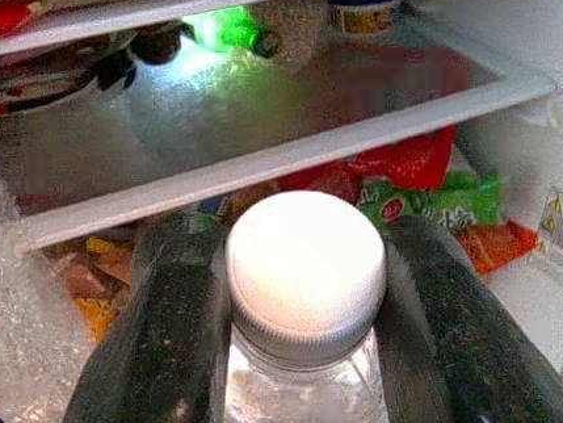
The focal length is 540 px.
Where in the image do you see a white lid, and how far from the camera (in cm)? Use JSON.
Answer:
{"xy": [305, 258], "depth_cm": 8.5}

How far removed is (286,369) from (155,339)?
1.28 inches

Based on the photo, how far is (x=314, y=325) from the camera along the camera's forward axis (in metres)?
0.079

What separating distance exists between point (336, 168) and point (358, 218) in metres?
0.405

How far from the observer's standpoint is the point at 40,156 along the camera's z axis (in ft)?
1.457

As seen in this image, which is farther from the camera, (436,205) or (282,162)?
(436,205)

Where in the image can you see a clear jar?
(302,386)

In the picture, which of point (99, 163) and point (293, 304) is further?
point (99, 163)

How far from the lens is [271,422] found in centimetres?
11.0

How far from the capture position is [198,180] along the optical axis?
0.389 meters

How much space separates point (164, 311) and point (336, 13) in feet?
1.741

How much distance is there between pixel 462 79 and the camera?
48.2 cm

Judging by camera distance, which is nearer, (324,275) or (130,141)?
(324,275)

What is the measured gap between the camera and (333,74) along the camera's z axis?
528 mm

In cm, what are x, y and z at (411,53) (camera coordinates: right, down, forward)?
(12.9, -15.8, 53.9)

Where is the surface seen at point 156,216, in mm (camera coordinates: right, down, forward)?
(-90, 3, 385)

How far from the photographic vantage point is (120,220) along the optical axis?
1.196 feet

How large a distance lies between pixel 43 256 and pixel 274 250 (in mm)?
274

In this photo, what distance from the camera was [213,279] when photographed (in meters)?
0.073
